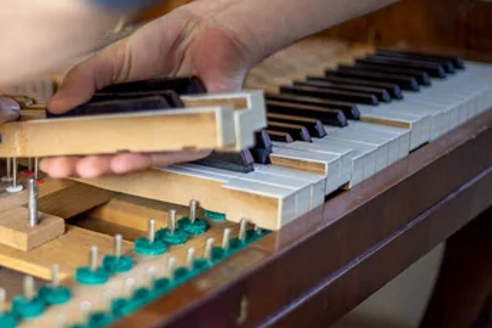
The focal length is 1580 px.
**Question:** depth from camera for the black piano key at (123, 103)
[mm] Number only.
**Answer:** 1071

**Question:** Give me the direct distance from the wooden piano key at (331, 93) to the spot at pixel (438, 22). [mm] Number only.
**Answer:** 367

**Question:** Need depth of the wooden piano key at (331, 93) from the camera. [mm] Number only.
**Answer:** 1393

